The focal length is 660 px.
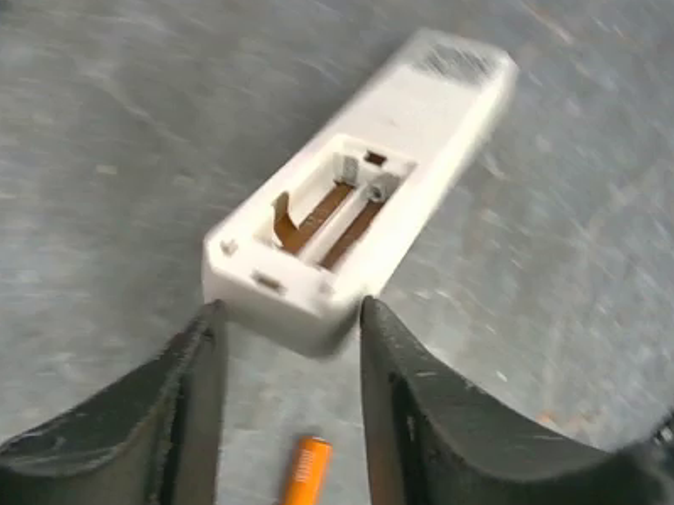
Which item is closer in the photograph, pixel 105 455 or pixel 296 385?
pixel 105 455

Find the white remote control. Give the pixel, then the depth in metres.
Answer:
(364,190), 0.174 metres

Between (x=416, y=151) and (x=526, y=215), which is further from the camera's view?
(x=526, y=215)

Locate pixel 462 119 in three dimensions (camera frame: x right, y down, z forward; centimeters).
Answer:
(3.7, -4.0, 19.7)

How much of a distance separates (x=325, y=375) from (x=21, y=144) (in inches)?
5.15

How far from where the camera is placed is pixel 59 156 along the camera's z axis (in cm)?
21.9

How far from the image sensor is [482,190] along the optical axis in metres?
0.259

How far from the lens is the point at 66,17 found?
8.82 inches

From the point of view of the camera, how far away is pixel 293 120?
0.242m

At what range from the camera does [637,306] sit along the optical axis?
0.892 feet

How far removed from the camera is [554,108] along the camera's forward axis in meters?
0.272

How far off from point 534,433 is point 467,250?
0.582 ft

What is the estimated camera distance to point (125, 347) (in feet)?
0.717

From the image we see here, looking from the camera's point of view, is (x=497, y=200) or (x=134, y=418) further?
(x=497, y=200)

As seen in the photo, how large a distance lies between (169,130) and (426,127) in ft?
0.308

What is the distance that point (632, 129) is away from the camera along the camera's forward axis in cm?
28.1

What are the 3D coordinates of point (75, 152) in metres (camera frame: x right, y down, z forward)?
(-0.089, -0.034, 0.220)

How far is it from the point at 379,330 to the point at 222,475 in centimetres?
12.3
